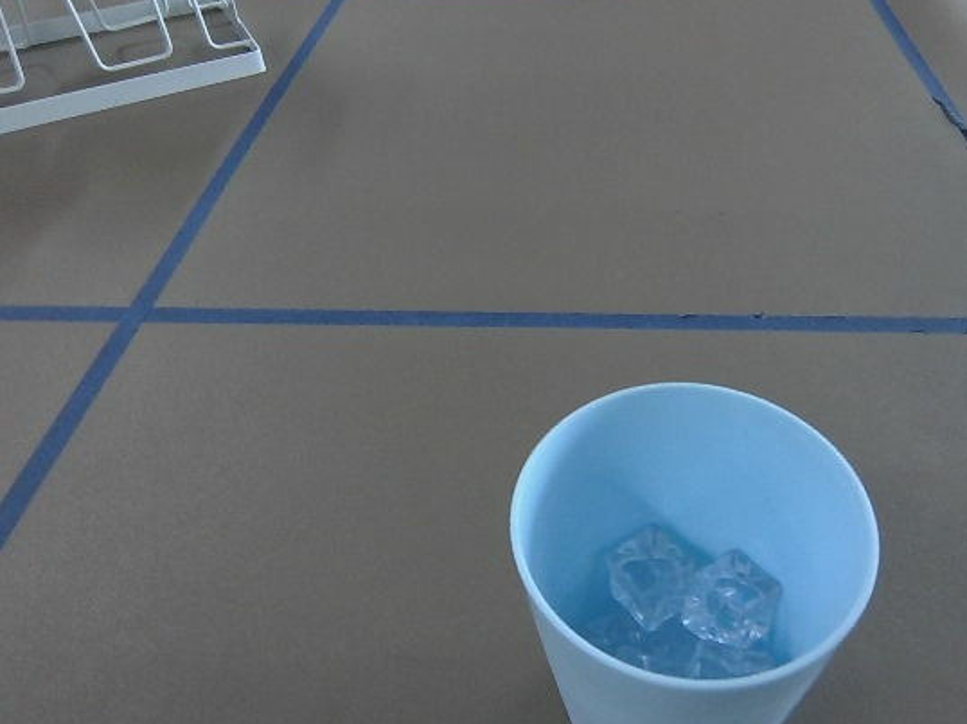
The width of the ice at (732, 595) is 2.2cm.
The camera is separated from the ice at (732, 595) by 21.6cm.
